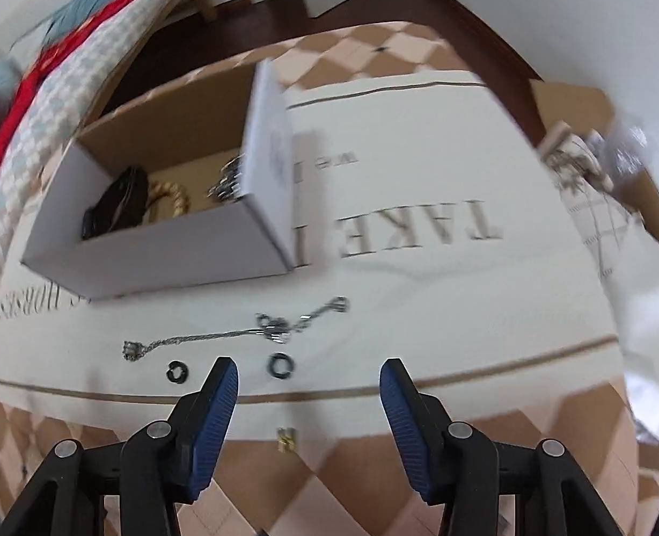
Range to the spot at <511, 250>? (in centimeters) ~17.2 centimeters.
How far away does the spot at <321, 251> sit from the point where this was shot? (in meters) ~0.191 meters.
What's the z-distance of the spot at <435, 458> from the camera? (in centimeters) ~6.5 centimeters.
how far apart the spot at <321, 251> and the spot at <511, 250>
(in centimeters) ~11.2 centimeters.
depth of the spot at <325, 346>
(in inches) ~6.6 inches.
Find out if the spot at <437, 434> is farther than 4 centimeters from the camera Yes.
